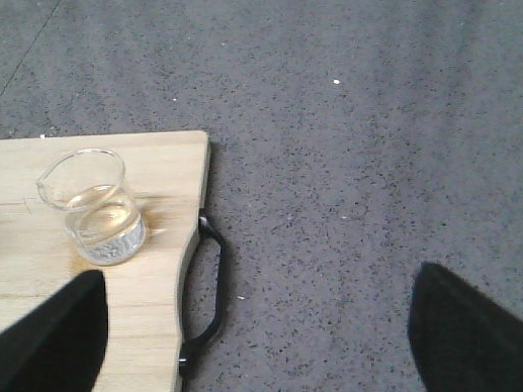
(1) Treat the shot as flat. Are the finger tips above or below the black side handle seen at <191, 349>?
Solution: above
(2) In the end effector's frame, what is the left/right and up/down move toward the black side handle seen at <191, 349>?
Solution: 4.0 cm left; 12.2 cm down
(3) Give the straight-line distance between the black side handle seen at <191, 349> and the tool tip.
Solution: 18.0 cm
